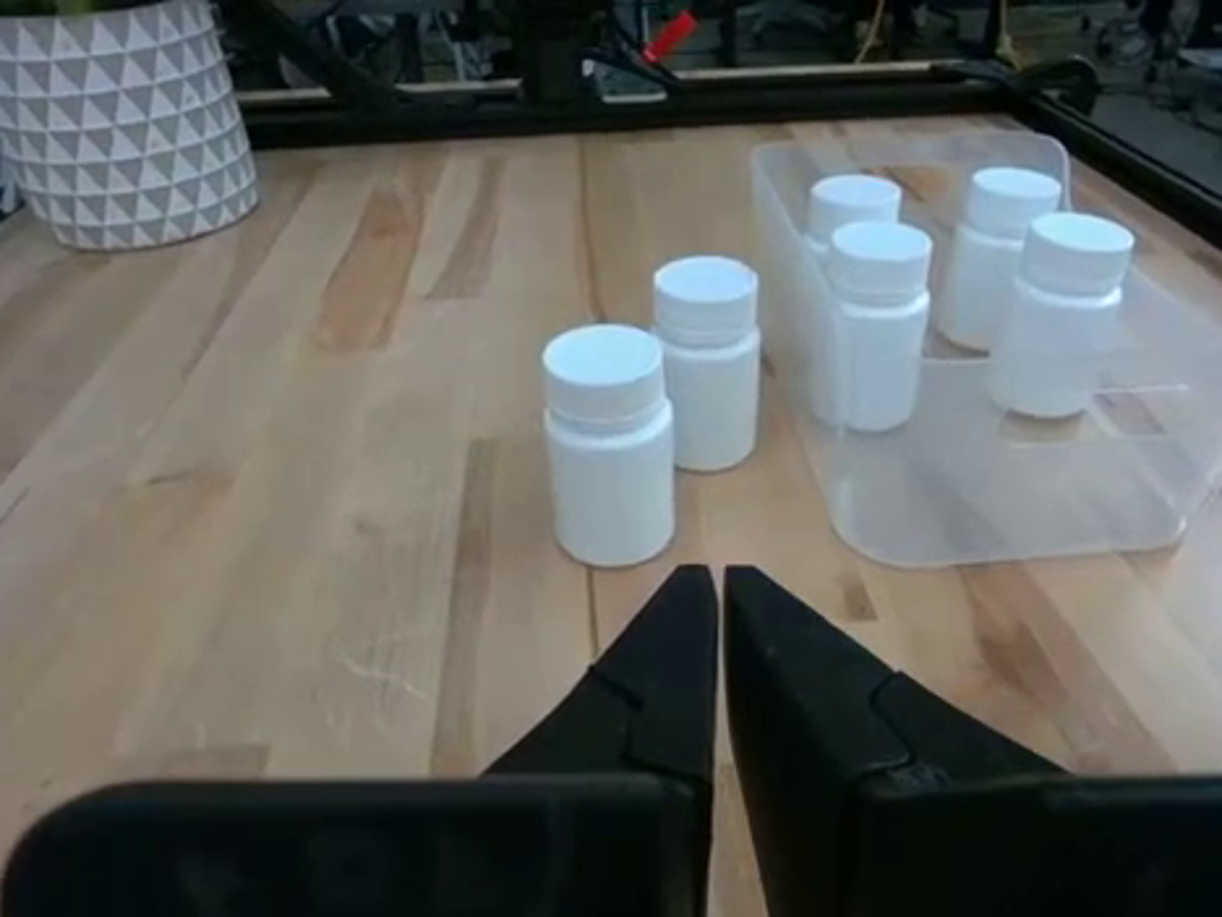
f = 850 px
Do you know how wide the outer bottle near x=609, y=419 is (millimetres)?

37 mm

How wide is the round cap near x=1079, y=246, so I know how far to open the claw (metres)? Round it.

0.03 m

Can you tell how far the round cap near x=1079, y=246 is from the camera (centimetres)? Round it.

30 cm

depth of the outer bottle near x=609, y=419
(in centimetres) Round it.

25 cm

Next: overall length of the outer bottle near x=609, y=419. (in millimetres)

77 mm

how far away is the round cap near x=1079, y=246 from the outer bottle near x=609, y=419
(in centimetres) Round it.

19 cm

